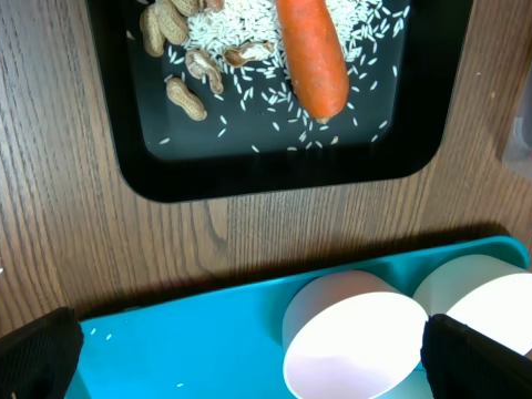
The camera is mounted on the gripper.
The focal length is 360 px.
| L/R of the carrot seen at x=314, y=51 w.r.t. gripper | Right. |
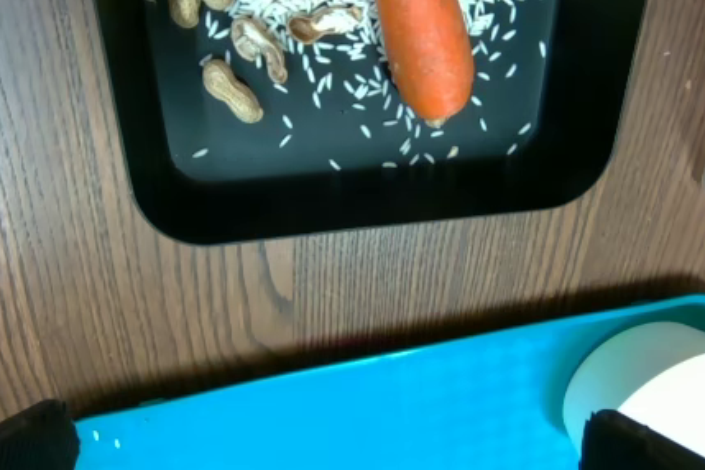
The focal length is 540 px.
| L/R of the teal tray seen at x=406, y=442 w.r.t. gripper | Right. |
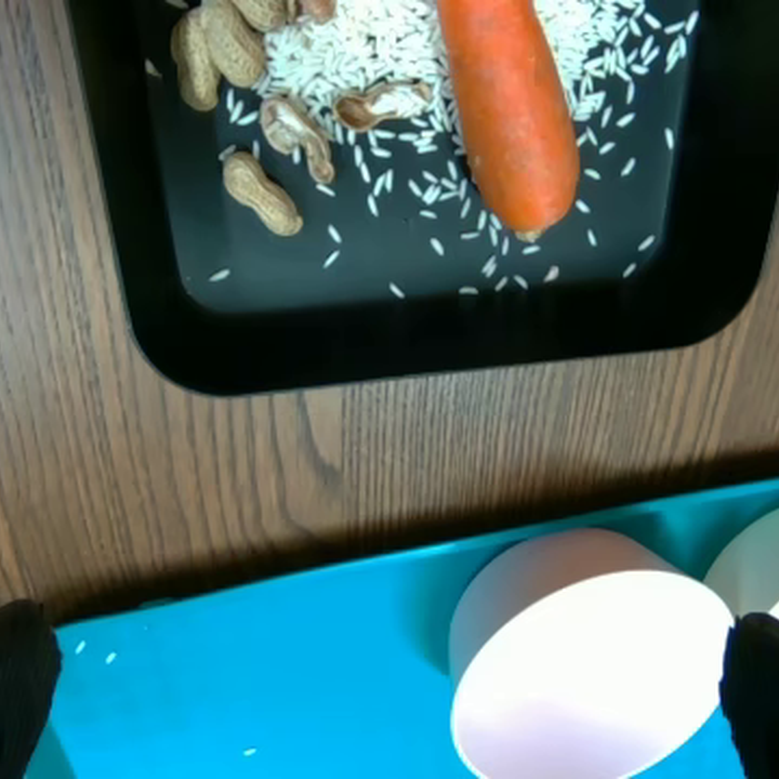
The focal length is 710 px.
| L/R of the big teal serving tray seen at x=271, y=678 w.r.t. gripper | Left. |
